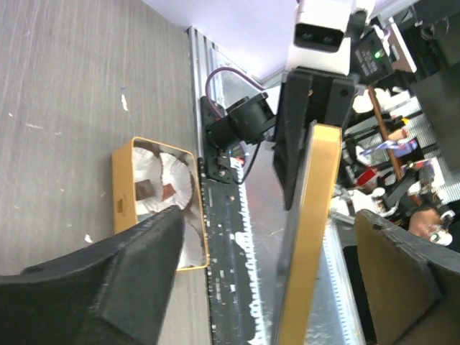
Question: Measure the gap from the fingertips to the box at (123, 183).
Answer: 33.8 cm

